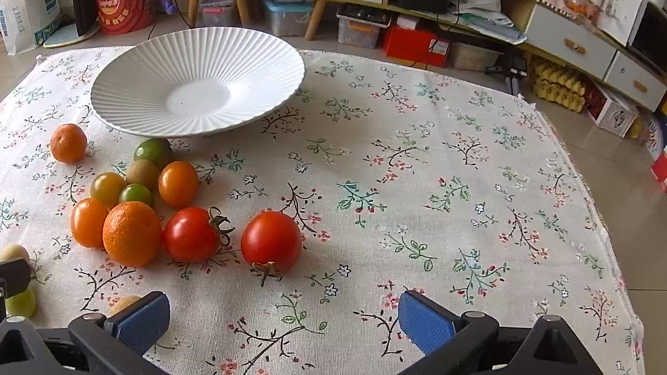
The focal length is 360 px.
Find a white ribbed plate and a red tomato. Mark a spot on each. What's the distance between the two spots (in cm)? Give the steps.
White ribbed plate: pixel (200, 80), depth ≈ 35.4 cm
Red tomato: pixel (272, 237), depth ≈ 21.3 cm
Gap across the image ≈ 17.6 cm
Depth gap = 35.4 - 21.3 = 14.1 cm
Distance = √(gap across the image² + depth gap²) = √(17.6² + 14.1²) = 22.6 cm
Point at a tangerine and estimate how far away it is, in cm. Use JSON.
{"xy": [132, 234], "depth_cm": 20.3}
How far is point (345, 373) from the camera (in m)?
0.19
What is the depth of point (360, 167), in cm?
29.5
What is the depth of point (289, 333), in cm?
20.3
